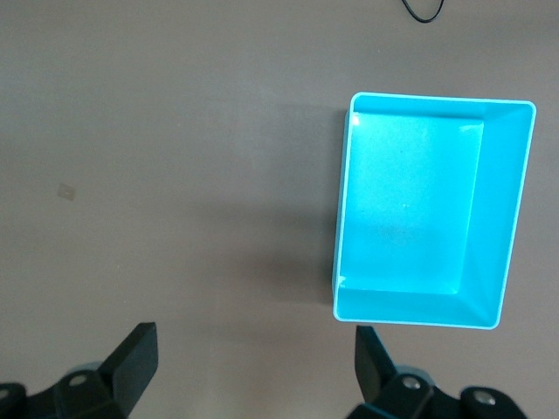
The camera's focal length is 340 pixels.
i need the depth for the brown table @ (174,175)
562mm from the camera.
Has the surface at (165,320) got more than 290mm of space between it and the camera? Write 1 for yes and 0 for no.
1
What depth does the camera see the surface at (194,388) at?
Its depth is about 626mm.
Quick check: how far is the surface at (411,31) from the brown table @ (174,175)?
Estimated: 439mm.
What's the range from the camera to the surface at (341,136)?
545mm or so.
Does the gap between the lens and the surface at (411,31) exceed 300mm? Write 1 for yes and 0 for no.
1
